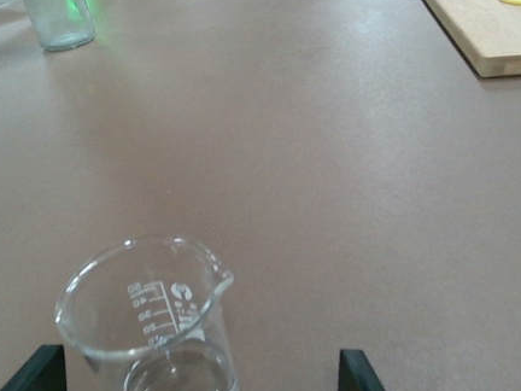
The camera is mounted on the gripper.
<question>When adding a border on one side to centre the cup, which side gets the border, left or right?</question>
<answer>left</answer>
<question>Which way does the wooden cutting board seen at <505, 40> travel if it's shoved inward, toward the photo's middle, left or right?</question>
<answer>left</answer>
